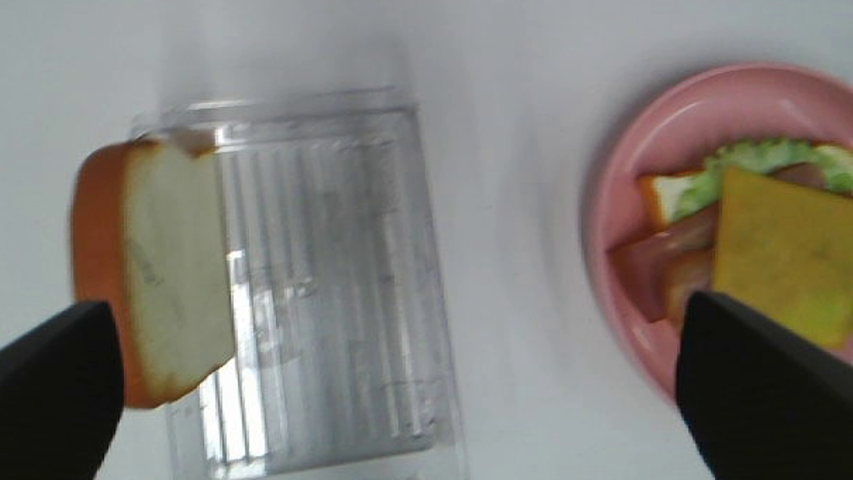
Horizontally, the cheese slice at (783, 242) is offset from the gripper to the right.
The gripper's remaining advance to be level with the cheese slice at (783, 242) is 0.223 m.
